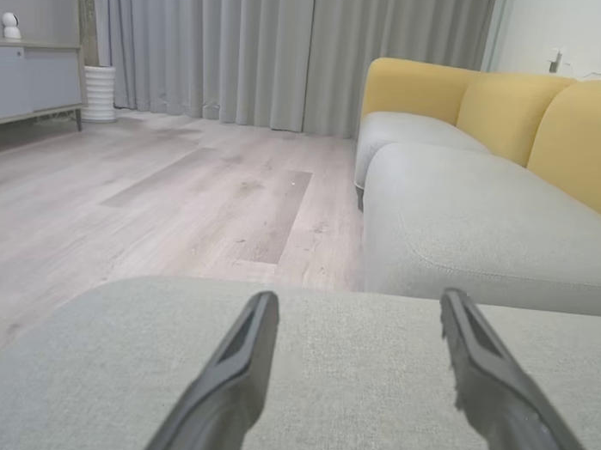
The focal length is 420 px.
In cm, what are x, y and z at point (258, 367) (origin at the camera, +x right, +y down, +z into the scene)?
(-0.8, 2.9, 8.4)

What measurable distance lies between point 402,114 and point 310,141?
101.8 cm

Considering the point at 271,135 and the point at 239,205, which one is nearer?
the point at 239,205

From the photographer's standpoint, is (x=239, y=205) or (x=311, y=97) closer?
(x=239, y=205)

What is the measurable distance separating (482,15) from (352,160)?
1741mm

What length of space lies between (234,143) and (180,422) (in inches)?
120.25

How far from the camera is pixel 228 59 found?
3.71 meters

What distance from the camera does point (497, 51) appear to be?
3087mm

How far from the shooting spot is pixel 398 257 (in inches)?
28.29

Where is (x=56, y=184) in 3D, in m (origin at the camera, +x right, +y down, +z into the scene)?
(-0.993, -0.162, 1.870)

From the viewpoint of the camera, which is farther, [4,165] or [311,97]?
[311,97]

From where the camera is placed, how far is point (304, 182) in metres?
2.27

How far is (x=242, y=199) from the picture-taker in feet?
6.21

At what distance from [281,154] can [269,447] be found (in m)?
2.69

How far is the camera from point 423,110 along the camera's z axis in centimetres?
278.3

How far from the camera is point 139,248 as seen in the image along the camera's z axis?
135.9 cm

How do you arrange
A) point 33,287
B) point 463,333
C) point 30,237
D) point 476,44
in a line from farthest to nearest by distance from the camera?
point 476,44
point 30,237
point 33,287
point 463,333

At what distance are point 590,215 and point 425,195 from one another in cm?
39.8

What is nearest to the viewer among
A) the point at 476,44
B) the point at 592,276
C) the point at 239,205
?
the point at 592,276

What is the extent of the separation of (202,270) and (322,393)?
100.6 cm

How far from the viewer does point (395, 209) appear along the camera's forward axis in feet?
2.98

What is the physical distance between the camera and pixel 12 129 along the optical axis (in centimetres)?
272.6

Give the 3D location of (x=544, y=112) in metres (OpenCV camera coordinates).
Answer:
(0.943, -0.440, 1.557)
